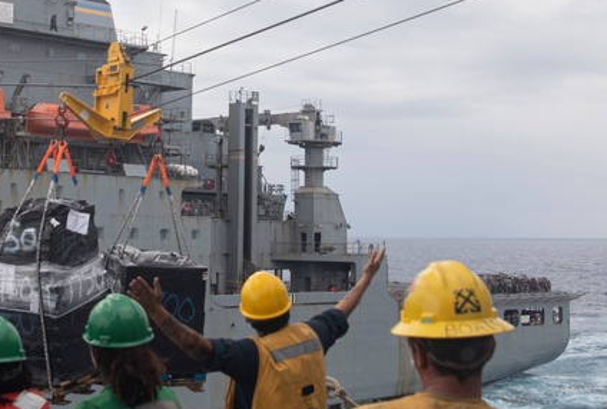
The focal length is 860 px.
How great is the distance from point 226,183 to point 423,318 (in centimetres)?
2153

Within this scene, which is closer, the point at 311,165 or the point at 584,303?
the point at 311,165

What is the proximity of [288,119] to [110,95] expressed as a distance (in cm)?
1156

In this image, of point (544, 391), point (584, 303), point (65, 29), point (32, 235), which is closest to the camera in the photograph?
point (32, 235)

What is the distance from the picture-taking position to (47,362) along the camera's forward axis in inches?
190

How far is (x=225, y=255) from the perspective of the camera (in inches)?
901

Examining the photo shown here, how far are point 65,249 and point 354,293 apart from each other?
2.00 meters

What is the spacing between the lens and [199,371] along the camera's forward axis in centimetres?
487

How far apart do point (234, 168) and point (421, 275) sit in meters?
20.4

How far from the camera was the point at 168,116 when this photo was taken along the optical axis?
22400mm

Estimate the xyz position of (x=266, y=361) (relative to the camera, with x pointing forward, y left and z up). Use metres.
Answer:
(3.47, 0.15, -0.62)

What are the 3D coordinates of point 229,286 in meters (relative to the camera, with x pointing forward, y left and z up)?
(22.26, 1.90, -2.08)

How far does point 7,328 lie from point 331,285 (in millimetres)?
22958

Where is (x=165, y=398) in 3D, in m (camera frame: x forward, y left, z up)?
(3.18, 0.50, -0.70)

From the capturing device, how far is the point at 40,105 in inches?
730

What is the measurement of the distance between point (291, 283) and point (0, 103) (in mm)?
11217

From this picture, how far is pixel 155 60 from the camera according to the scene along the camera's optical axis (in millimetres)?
22549

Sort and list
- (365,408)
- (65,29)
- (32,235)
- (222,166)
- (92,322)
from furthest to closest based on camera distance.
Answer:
(222,166), (65,29), (32,235), (92,322), (365,408)

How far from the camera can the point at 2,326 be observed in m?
2.93

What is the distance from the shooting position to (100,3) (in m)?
21.6

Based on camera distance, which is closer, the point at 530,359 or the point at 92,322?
the point at 92,322

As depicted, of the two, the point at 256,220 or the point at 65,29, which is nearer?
the point at 65,29

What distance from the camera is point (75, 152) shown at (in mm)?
19382
